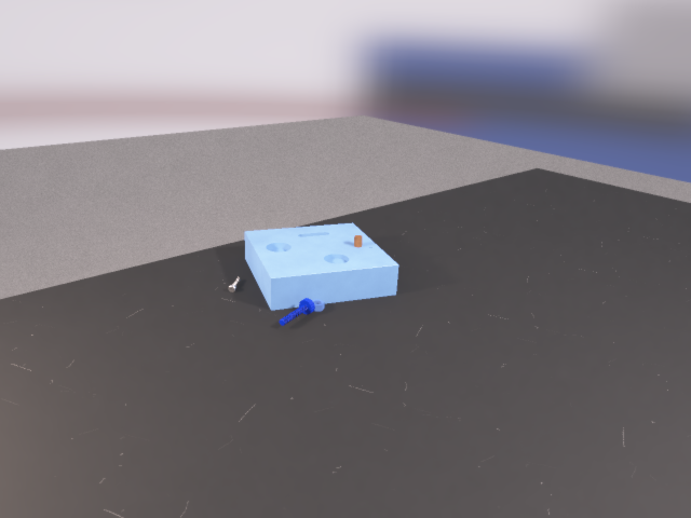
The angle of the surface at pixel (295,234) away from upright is 89°.
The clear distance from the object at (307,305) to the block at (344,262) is 0.3 in.
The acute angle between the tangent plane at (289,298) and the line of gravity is 0°.
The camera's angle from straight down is 67°.
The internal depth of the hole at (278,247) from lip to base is 0.4 in.
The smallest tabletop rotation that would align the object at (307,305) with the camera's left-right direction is 59°.
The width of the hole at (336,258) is 1.3 in.
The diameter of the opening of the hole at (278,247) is 1.4 in.
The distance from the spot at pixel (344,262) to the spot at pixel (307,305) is 3.7 in.
